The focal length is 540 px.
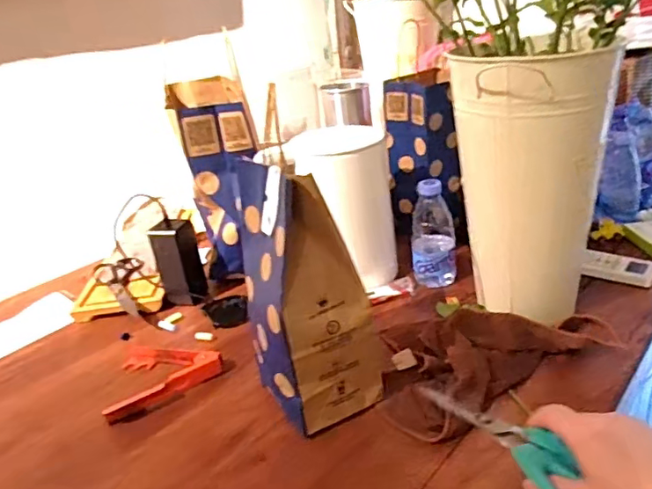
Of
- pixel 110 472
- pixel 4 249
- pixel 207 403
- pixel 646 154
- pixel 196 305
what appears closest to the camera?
pixel 110 472

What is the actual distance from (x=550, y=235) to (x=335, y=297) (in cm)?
28.0

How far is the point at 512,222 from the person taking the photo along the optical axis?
0.617 metres

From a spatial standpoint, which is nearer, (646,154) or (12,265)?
(646,154)

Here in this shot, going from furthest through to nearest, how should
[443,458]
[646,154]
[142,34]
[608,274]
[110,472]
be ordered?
[142,34]
[646,154]
[608,274]
[110,472]
[443,458]

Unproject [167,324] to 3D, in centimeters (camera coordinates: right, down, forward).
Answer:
(-22.8, 11.7, 80.2)

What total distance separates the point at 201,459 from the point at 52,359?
31.2 cm

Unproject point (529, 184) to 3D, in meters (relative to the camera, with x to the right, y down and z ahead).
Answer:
(0.229, -0.068, 0.589)

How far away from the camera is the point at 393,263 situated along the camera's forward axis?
0.843m

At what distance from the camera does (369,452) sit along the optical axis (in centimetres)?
53.6

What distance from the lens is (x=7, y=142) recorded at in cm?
133.6

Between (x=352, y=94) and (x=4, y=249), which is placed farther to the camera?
(x=4, y=249)

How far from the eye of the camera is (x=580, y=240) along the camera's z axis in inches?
25.61

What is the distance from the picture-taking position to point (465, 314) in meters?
0.676

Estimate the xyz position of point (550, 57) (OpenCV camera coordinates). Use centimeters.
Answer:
(21.8, -18.2, 50.8)

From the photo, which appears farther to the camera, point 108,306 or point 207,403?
point 108,306

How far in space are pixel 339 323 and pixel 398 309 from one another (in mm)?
258

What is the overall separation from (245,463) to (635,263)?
0.607 meters

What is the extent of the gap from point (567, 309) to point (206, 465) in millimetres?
475

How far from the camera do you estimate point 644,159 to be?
96.0 centimetres

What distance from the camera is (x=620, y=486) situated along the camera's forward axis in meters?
0.327

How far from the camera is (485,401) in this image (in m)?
0.557

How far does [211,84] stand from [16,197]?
728 millimetres
